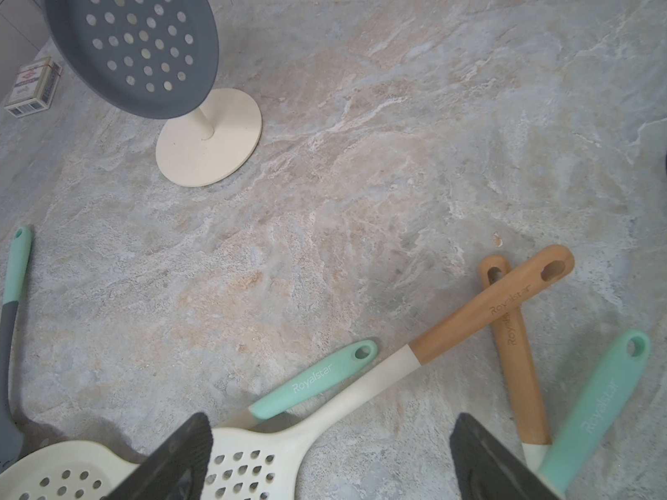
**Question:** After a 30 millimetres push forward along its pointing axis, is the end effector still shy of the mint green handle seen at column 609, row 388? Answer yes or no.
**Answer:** yes

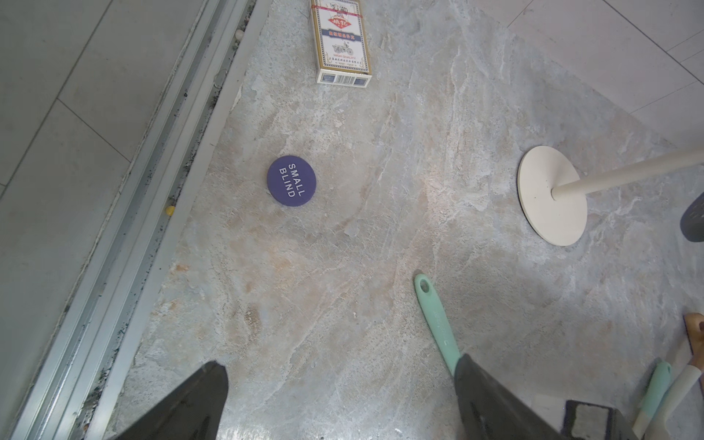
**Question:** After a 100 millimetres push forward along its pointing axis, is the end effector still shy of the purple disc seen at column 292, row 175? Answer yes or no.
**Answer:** yes

